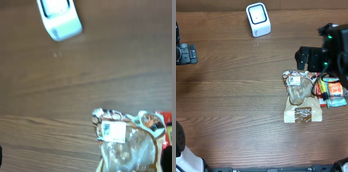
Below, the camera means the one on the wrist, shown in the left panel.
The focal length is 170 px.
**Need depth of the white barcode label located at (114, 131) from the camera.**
13.3 inches

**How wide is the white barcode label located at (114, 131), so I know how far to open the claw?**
1.9 inches

